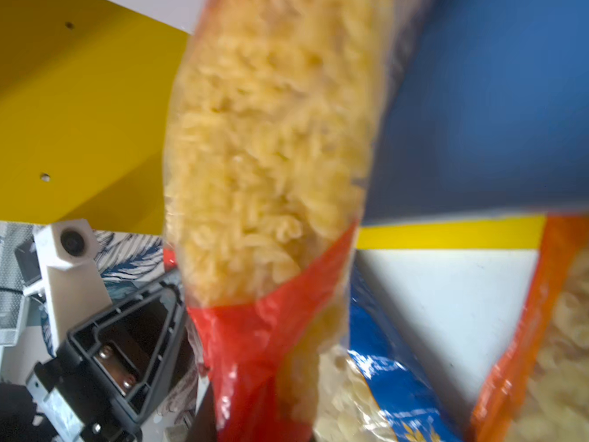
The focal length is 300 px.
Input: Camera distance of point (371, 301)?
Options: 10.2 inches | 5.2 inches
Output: 10.2 inches
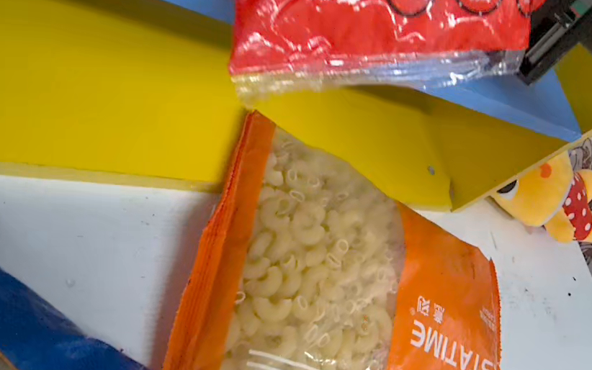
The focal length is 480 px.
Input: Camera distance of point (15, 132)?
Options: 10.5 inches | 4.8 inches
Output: 10.5 inches
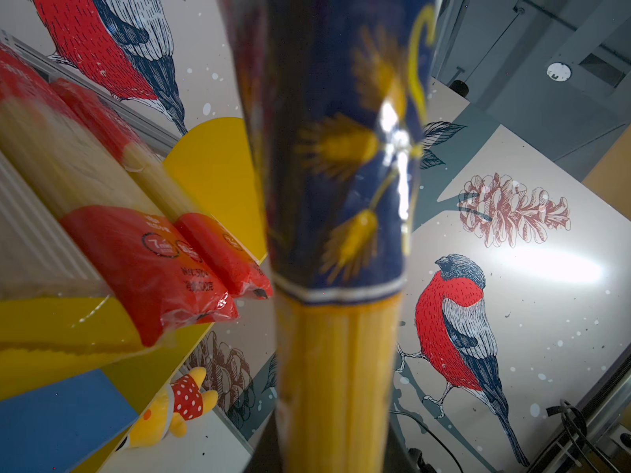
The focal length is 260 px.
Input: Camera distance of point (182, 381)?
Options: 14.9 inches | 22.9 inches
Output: 22.9 inches
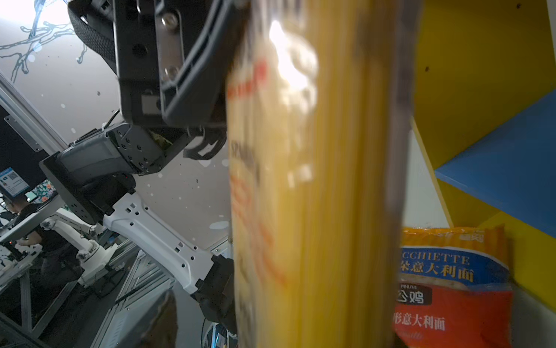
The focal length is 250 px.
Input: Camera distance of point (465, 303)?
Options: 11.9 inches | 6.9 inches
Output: 11.9 inches
